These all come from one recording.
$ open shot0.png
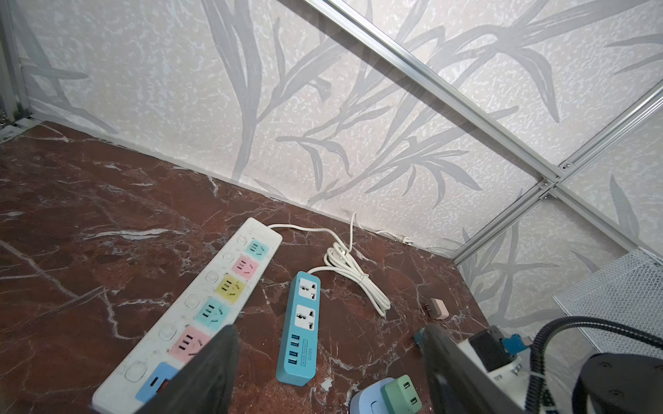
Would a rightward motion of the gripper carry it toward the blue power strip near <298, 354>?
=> No.
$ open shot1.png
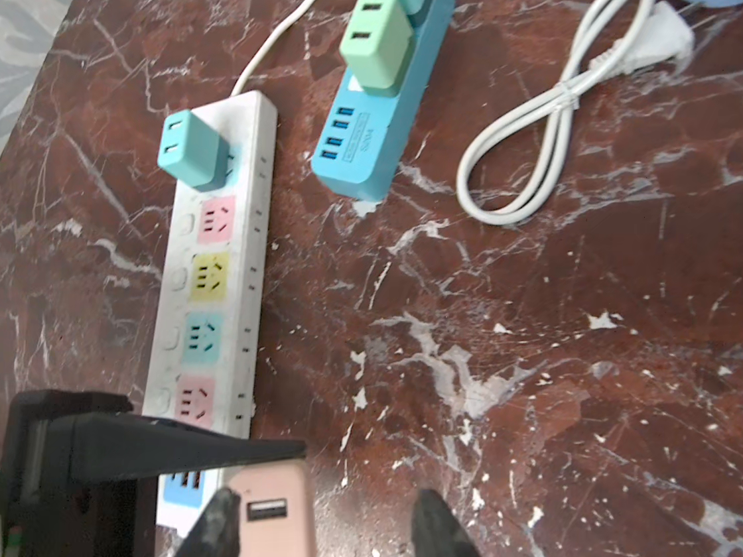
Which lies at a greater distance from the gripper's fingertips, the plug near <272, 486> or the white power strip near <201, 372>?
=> white power strip
